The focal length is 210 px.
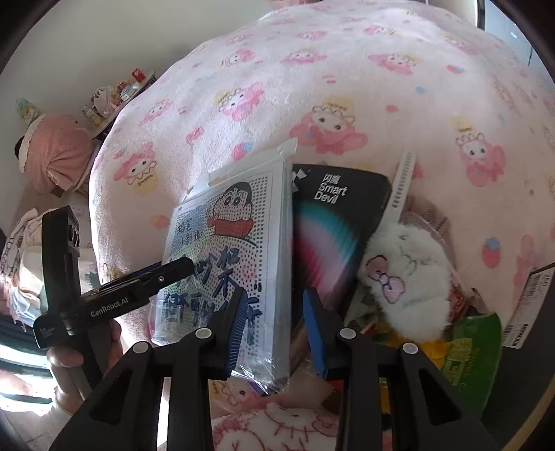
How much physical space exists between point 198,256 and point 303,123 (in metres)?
0.193

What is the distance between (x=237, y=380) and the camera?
17.9 cm

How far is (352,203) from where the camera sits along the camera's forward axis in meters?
0.147

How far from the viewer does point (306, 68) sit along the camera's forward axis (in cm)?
27.4

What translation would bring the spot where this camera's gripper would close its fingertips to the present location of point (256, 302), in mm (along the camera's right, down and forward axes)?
(-13, 6, 7)

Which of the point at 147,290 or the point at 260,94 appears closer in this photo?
the point at 147,290

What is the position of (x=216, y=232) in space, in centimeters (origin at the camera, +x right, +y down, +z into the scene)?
(-5.0, -0.4, 17.8)

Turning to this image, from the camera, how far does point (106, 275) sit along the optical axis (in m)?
0.226

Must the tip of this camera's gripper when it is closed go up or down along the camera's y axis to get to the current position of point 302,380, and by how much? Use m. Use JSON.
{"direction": "down", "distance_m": 0.093}

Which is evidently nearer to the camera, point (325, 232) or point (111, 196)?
point (325, 232)

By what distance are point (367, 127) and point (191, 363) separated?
264mm

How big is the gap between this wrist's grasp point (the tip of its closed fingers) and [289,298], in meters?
0.013

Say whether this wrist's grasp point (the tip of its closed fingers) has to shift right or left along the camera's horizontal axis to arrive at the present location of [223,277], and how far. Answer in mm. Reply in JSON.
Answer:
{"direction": "left", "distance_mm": 40}

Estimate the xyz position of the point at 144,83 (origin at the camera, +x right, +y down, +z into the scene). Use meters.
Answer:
(-0.822, -0.967, 0.900)

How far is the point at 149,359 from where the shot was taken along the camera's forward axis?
2.39 inches

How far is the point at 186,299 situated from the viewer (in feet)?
0.560

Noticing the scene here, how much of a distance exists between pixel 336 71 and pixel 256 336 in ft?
1.202

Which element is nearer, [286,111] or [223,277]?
[223,277]

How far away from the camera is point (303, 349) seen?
5.27 inches

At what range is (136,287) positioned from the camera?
13.2 centimetres

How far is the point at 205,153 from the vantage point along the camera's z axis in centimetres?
25.9

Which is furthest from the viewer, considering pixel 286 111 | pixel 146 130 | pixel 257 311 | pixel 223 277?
pixel 146 130

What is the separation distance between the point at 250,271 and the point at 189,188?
159 mm

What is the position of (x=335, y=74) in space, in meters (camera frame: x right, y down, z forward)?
(0.093, -0.253, 0.252)

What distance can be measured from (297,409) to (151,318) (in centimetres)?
18.8

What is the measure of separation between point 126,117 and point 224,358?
2.025ft

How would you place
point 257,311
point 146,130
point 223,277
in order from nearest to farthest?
point 257,311
point 223,277
point 146,130
